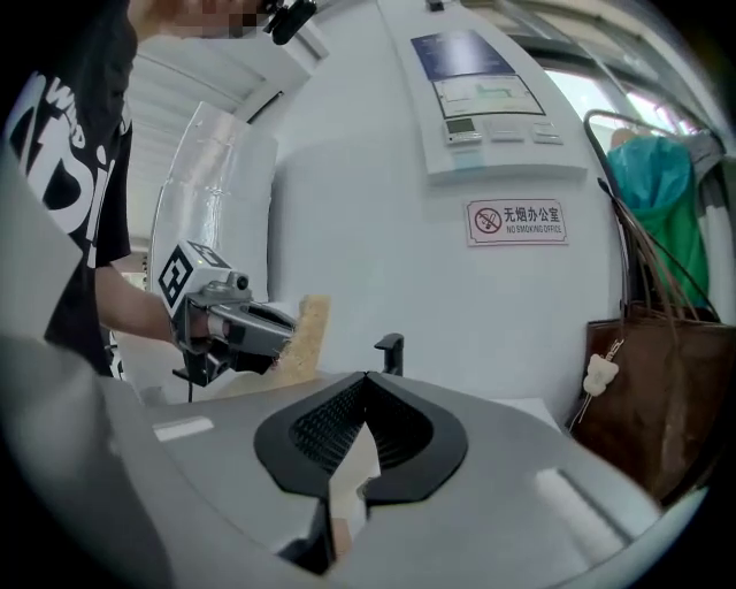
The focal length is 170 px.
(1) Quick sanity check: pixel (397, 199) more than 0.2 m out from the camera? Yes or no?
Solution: Yes
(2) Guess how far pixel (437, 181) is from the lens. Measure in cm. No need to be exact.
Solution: The depth is 38 cm.
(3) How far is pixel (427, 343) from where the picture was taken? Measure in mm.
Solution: I'd say 412 mm.
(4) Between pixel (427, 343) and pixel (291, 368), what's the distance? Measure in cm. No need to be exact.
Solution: They're about 36 cm apart.
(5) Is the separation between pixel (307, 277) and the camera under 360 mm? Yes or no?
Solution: No
